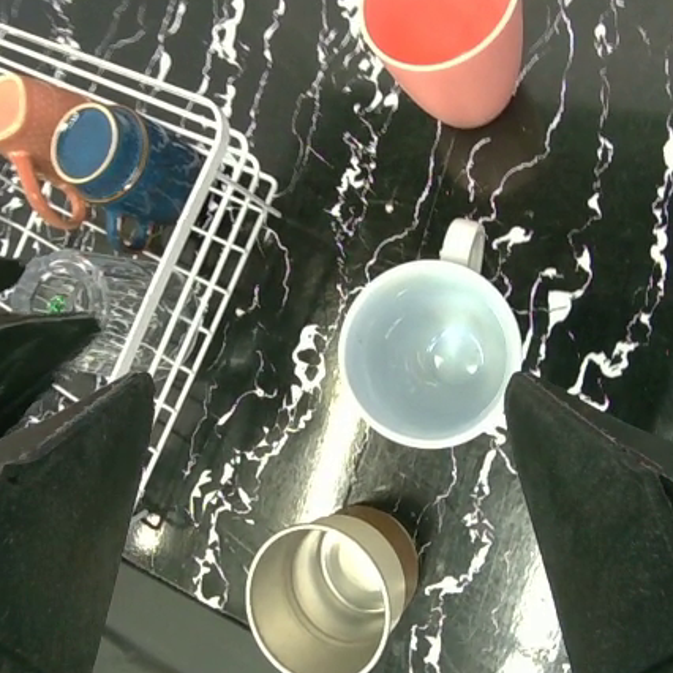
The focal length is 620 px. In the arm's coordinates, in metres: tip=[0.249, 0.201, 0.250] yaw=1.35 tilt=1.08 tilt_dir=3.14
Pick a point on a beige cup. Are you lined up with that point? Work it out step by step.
Beige cup: at (334, 579)
Going straight down, the gripper lands at: (465, 400)
Gap right in the image ≈ -0.094 m
Gap up in the image ≈ -0.104 m
Image right, in the arm's axes = (cos(yaw), sin(yaw)) = (cos(1.35), sin(1.35)) = (0.219, 0.976)
Image up, in the arm's axes = (-sin(yaw), cos(yaw)) = (-0.976, 0.219)
Move = gap right × image right + gap up × image up = -0.094 × (0.219, 0.976) + (-0.104) × (-0.976, 0.219) = (0.081, -0.115) m
Target = tip + move = (0.249, 0.201) + (0.081, -0.115) = (0.330, 0.086) m
Length of the move = √(0.081² + (-0.115)²) = 0.141 m
Lined up (within 0.02 m)? 0.141 ≥ 0.02, so no
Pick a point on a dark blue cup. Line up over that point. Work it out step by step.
Dark blue cup: at (133, 168)
Going straight down, the gripper lands at: (465, 400)
Gap right in the image ≈ -0.186 m
Gap up in the image ≈ 0.141 m
Image right, in the arm's axes = (cos(yaw), sin(yaw)) = (cos(1.35), sin(1.35)) = (0.219, 0.976)
Image up, in the arm's axes = (-sin(yaw), cos(yaw)) = (-0.976, 0.219)
Move = gap right × image right + gap up × image up = -0.186 × (0.219, 0.976) + 0.141 × (-0.976, 0.219) = (-0.178, -0.151) m
Target = tip + move = (0.249, 0.201) + (-0.178, -0.151) = (0.071, 0.050) m
Length of the move = √((-0.178)² + (-0.151)²) = 0.233 m
Already lined up (within 0.02 m)? 0.233 ≥ 0.02, so no
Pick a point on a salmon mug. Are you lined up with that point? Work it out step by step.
Salmon mug: at (18, 108)
Going straight down, the gripper lands at: (465, 400)
Gap right in the image ≈ -0.255 m
Gap up in the image ≈ 0.181 m
Image right, in the arm's axes = (cos(yaw), sin(yaw)) = (cos(1.35), sin(1.35)) = (0.219, 0.976)
Image up, in the arm's axes = (-sin(yaw), cos(yaw)) = (-0.976, 0.219)
Move = gap right × image right + gap up × image up = -0.255 × (0.219, 0.976) + 0.181 × (-0.976, 0.219) = (-0.233, -0.209) m
Target = tip + move = (0.249, 0.201) + (-0.233, -0.209) = (0.016, -0.008) m
Length of the move = √((-0.233)² + (-0.209)²) = 0.313 m
Lined up (within 0.02 m)? 0.313 ≥ 0.02, so no
